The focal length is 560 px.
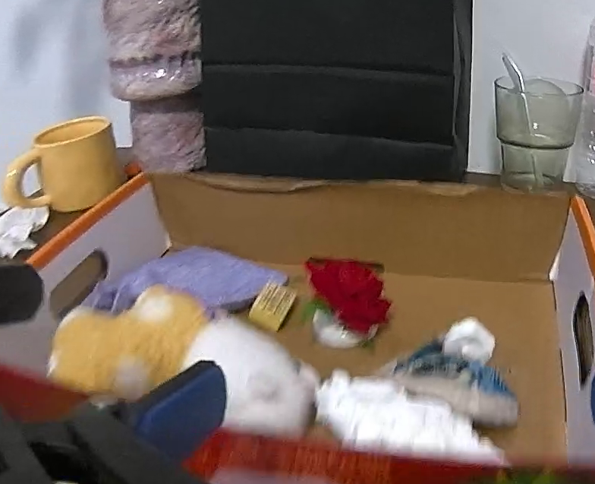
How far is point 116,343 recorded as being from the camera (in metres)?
0.27

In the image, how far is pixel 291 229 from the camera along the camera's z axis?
16.79 inches

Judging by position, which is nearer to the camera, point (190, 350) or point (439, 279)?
point (190, 350)

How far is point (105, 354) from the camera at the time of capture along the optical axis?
0.856ft

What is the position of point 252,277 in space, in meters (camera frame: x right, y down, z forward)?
(-0.033, 0.025, 0.407)

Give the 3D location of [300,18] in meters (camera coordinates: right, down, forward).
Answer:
(-0.003, -0.200, 0.483)

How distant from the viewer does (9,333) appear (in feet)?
1.00

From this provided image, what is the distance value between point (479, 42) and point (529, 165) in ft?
0.46

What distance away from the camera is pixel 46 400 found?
240mm

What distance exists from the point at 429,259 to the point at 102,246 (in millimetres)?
237

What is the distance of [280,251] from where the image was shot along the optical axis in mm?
439

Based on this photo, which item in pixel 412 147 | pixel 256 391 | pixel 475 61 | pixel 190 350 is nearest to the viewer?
pixel 256 391

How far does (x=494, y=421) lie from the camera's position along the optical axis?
10.04 inches

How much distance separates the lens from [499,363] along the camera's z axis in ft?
1.04

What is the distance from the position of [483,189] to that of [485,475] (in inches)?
8.97

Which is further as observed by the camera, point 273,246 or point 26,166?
point 26,166

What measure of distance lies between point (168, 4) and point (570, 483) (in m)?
0.55

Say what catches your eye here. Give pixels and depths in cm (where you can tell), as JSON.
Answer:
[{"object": "plush toy", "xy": [136, 343], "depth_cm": 27.2}, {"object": "small yellow block", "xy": [273, 305], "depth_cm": 36.8}, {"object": "box", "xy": [372, 218], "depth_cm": 40.0}, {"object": "glass", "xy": [535, 134]}]
